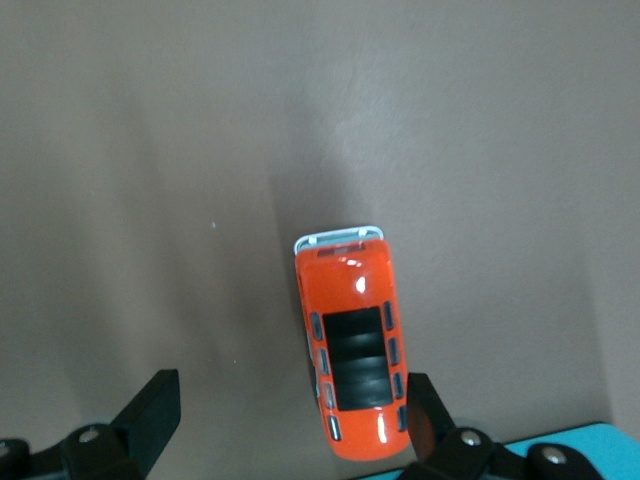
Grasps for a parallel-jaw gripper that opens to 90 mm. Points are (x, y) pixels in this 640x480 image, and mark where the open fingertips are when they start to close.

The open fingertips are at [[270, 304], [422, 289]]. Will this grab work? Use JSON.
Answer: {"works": true}

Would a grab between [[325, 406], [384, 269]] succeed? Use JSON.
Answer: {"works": false, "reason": "too_narrow"}

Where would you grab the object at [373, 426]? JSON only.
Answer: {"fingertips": [[292, 347], [414, 328]]}

